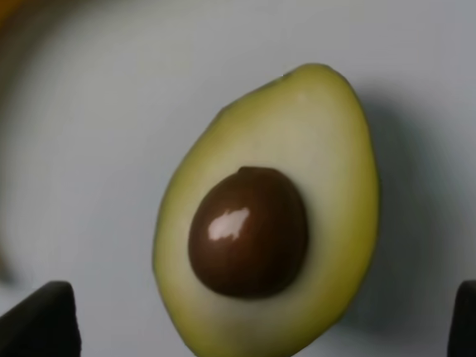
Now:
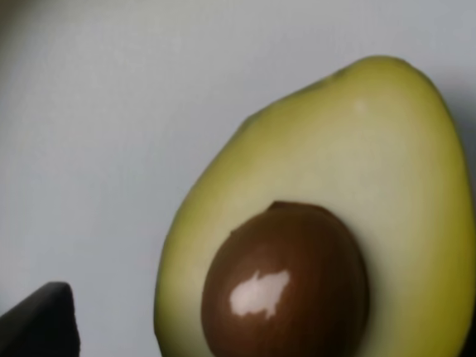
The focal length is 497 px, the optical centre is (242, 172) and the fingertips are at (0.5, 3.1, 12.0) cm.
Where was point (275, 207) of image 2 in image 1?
[241, 170]
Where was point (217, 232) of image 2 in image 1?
[200, 191]
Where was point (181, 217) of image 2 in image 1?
[173, 184]
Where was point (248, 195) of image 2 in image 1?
[222, 163]
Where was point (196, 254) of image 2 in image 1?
[184, 208]
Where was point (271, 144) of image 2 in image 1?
[239, 127]
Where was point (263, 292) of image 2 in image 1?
[231, 222]
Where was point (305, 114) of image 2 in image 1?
[262, 105]
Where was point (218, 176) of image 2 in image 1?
[200, 152]
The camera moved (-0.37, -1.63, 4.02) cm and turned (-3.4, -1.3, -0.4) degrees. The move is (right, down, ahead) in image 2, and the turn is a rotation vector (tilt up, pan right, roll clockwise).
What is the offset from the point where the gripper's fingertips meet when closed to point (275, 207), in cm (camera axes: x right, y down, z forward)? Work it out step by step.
Same point in image 1: (241, 170)
Lens distortion: small
With the camera's turn undone = (241, 170) rotated by (3.4, 1.3, 0.4) degrees = (252, 140)
Disparity in y = 140 − 207 = -67 px
Pixels from centre = 140 − 172 = -32 px
Depth = (focal length × move down − pixels from centre × move ahead) / disparity = (497 × (-1.63) − (-32) × 4.02) / (-67) = (-810.11 − (-128.64)) / (-67) = -681.47 / (-67) = 10.2 cm
Right of the camera = (x − centre x) × depth / focal length = (275 − 242) × 10.2 / 497 = 0.7 cm
Down from the camera = (y − centre y) × depth / focal length = (207 − 172) × 10.2 / 497 = 0.7 cm
From the fingertips = (right, down, depth) − fingertips = (0.7, 0.7, 10.2) − (0.5, 3.1, 12.0) = (0.2, -2.4, -1.8) cm
Would the fingertips close on that exact spot? no
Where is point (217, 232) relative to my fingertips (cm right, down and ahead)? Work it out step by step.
Same point in image 1: (200, 191)
Lens distortion: small
With the camera's turn undone = (200, 191) rotated by (3.4, 1.3, 0.4) degrees = (211, 161)
Disparity in y = 161 − 232 = -71 px
Pixels from centre = 161 − 172 = -11 px
Depth = (focal length × move down − pixels from centre × move ahead) / disparity = (497 × (-1.63) − (-11) × 4.02) / (-71) = (-810.11 − (-44.22)) / (-71) = -765.89 / (-71) = 10.8 cm
Right of the camera = (x − centre x) × depth / focal length = (217 − 242) × 10.8 / 497 = -0.5 cm
Down from the camera = (y − centre y) × depth / focal length = (232 − 172) × 10.8 / 497 = 1.3 cm
From the fingertips = (right, down, depth) − fingertips = (-0.5, 1.3, 10.8) − (0.5, 3.1, 12.0) = (-1.0, -1.8, -1.2) cm
Would the fingertips close on that exact spot? no
